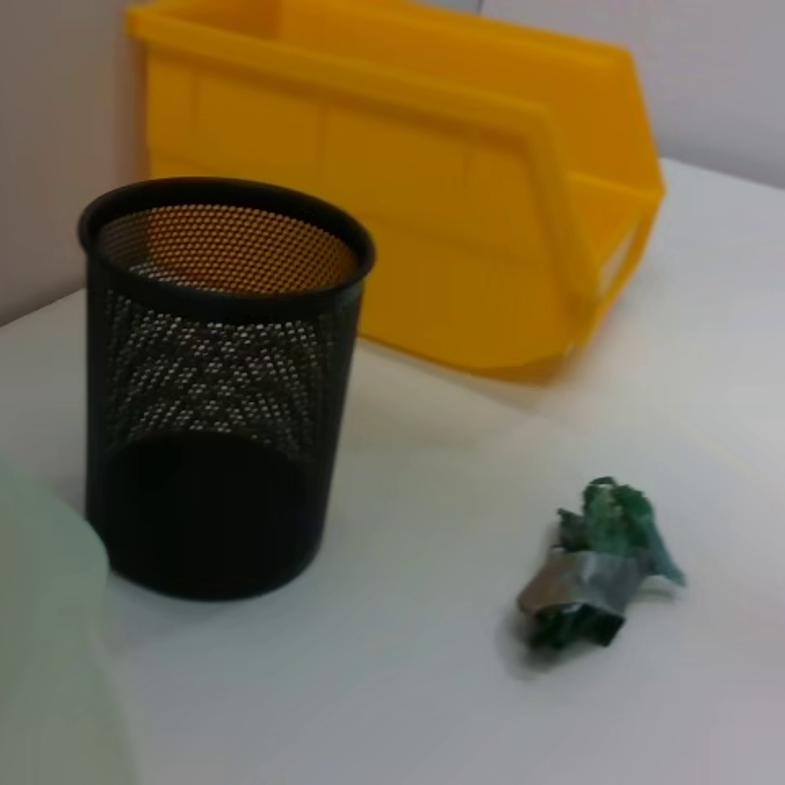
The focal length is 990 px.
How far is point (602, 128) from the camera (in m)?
0.464
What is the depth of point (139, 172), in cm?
46.6
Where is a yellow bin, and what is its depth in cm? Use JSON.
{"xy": [488, 146], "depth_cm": 36.9}
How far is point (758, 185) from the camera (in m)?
0.689
